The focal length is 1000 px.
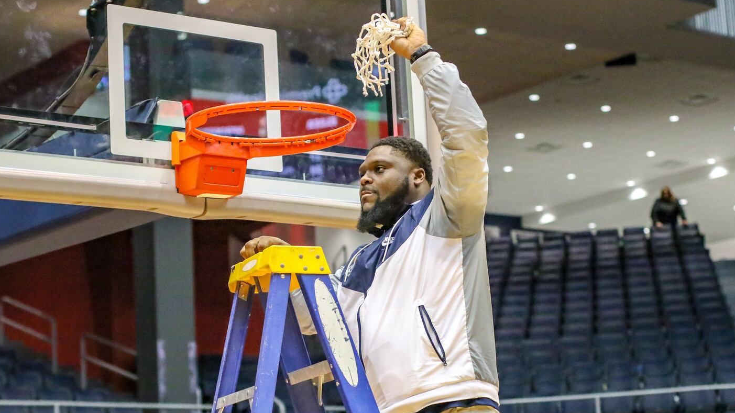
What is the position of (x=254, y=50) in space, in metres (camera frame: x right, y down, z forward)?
(-0.41, -0.56, 3.60)

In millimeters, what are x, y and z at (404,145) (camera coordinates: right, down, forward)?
(99, -166, 2694)

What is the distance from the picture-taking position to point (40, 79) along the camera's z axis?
3.17m

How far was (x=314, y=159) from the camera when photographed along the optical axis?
3616mm

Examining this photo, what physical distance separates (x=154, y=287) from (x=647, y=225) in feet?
53.4

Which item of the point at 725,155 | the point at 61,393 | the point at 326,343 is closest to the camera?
the point at 326,343

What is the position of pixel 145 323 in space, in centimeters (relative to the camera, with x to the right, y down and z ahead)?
(-281, 148, 1257)

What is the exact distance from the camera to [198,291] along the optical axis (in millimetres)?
14419

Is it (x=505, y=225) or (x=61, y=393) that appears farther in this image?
(x=505, y=225)

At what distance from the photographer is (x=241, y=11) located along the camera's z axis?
3.58 m

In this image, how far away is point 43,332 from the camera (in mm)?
13550

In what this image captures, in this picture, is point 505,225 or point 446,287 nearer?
point 446,287

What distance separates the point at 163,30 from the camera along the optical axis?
3.41 meters

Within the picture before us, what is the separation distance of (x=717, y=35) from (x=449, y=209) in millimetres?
11353

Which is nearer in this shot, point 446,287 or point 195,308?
point 446,287

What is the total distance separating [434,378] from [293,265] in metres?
0.43

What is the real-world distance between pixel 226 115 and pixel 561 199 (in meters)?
20.2

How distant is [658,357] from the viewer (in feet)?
40.4

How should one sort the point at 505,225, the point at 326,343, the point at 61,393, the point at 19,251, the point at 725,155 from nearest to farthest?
the point at 326,343
the point at 19,251
the point at 61,393
the point at 725,155
the point at 505,225

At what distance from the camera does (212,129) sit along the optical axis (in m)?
3.41

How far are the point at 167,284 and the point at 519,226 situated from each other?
13677 mm

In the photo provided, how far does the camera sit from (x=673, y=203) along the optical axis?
1735 cm

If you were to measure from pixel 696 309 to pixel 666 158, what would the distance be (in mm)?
6457
